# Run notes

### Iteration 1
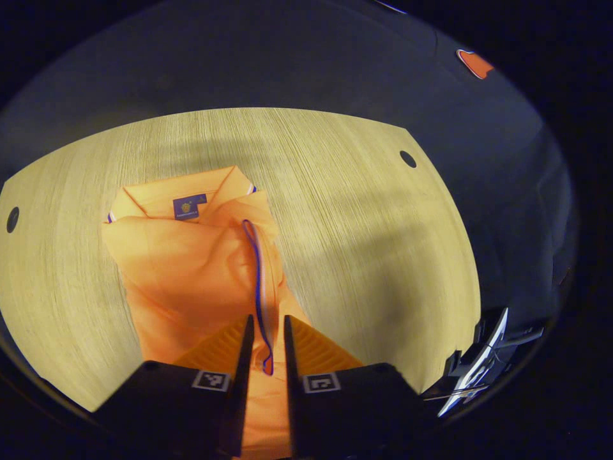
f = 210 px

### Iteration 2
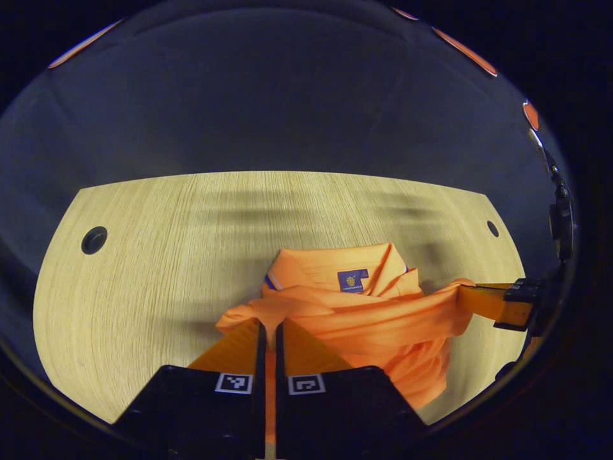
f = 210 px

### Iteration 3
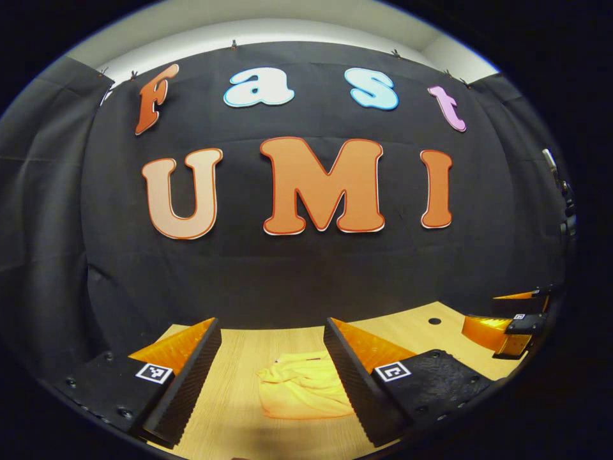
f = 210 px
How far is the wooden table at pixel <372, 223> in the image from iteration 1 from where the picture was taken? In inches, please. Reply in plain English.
From where the picture was taken, the wooden table at pixel <372, 223> in the image from iteration 1 is about 12.4 inches away.

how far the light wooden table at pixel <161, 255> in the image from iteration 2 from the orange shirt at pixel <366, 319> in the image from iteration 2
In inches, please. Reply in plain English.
Between the light wooden table at pixel <161, 255> in the image from iteration 2 and the orange shirt at pixel <366, 319> in the image from iteration 2, the distance is 10.6 inches.

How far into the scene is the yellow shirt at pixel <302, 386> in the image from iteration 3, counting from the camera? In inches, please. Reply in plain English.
Measured from the camera, the yellow shirt at pixel <302, 386> in the image from iteration 3 is 14.2 inches away.

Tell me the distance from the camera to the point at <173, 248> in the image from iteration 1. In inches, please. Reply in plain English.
The point at <173, 248> in the image from iteration 1 appears at a camera distance of 6.9 inches.

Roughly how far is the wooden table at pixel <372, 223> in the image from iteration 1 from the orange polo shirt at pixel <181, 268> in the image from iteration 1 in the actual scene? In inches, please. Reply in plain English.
In the real scene, the wooden table at pixel <372, 223> in the image from iteration 1 and the orange polo shirt at pixel <181, 268> in the image from iteration 1 are separated by 10.9 inches, point to point.

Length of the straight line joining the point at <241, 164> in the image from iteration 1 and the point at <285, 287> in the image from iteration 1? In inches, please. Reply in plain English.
Taking depth into account, the point at <241, 164> in the image from iteration 1 and the point at <285, 287> in the image from iteration 1 are 7.9 inches apart.

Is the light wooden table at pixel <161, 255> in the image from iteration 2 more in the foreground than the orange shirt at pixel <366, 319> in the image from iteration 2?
no

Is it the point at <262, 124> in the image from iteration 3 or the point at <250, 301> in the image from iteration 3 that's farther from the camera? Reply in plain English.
Given the point at <262, 124> in the image from iteration 3 and the point at <250, 301> in the image from iteration 3, the farther one from the lens is the point at <250, 301> in the image from iteration 3.

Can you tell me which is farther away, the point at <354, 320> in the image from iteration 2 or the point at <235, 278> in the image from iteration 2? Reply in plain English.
In terms of distance to the camera, between the point at <354, 320> in the image from iteration 2 and the point at <235, 278> in the image from iteration 2 the larger belongs to the point at <235, 278> in the image from iteration 2.

